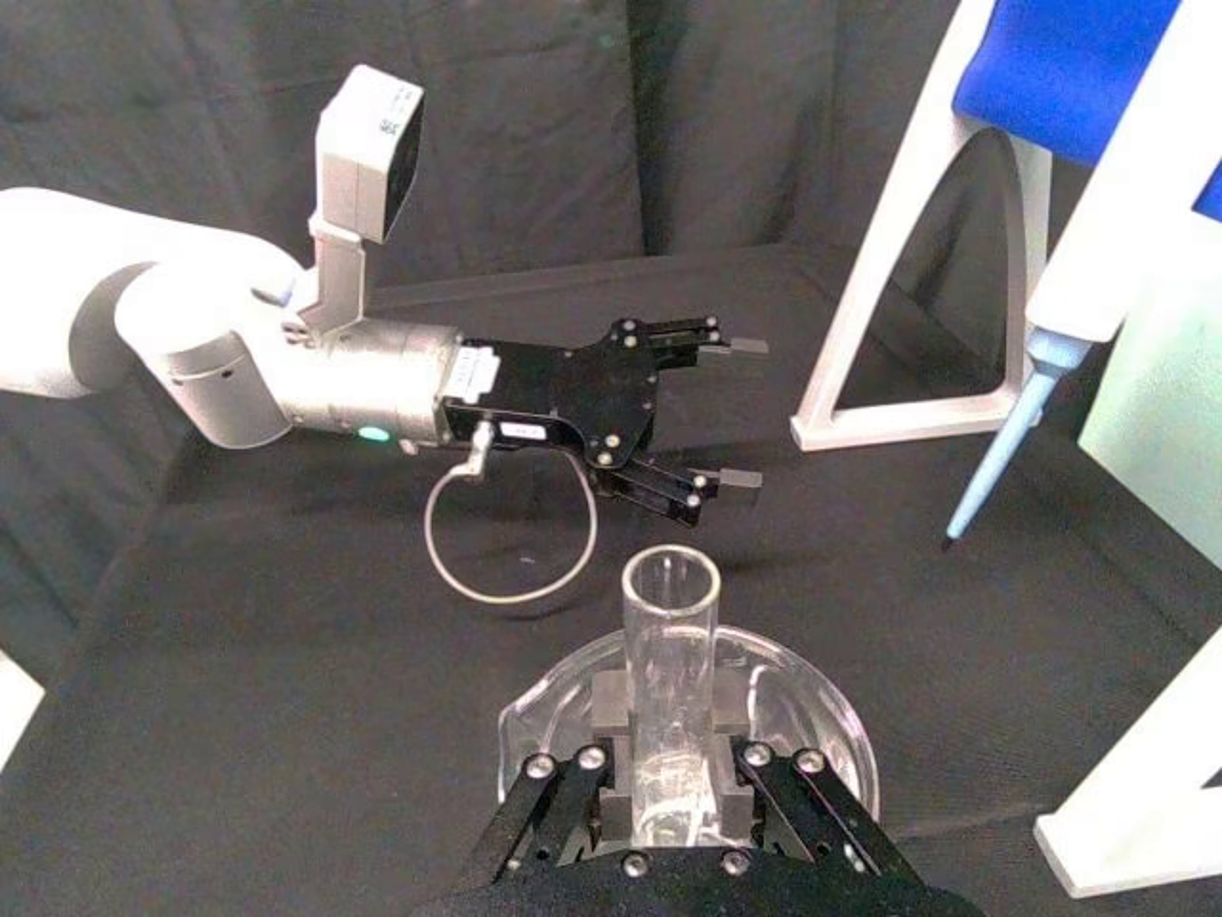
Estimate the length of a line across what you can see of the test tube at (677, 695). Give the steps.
Physical size ~ 1.5 cm
Endpoints: (629, 695), (711, 695)
Apparent size = 711 - 629 = 82 px
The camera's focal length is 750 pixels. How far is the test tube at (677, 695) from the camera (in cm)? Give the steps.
Distance = focal length * physical size / apparent size = 750 * 1.5 / 82 = 13.7 cm
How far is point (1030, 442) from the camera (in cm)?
49.0
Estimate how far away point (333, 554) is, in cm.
44.1
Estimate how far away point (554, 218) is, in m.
0.738
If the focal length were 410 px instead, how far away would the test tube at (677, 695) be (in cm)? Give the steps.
Distance = focal length * physical size / apparent size = 410 * 1.5 / 82 = 7.5 cm
